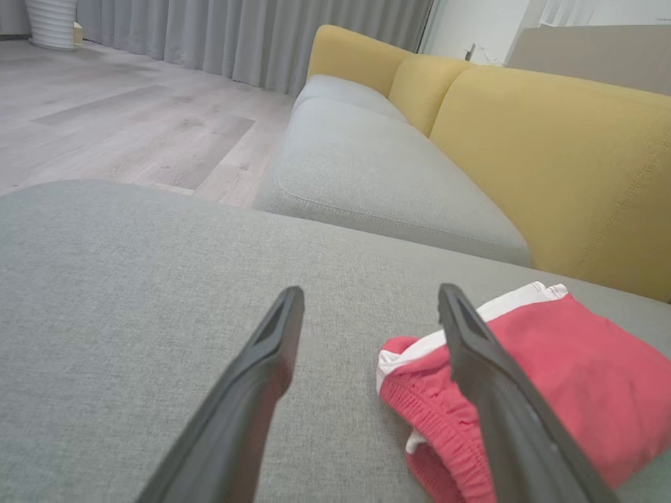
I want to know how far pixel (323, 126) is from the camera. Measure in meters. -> 0.96 meters
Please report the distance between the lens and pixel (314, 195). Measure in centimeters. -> 60 centimeters
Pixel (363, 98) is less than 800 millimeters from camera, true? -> no
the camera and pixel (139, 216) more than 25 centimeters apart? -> yes
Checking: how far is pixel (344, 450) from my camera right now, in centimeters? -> 19 centimeters
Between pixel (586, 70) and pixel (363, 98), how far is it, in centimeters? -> 107 centimeters
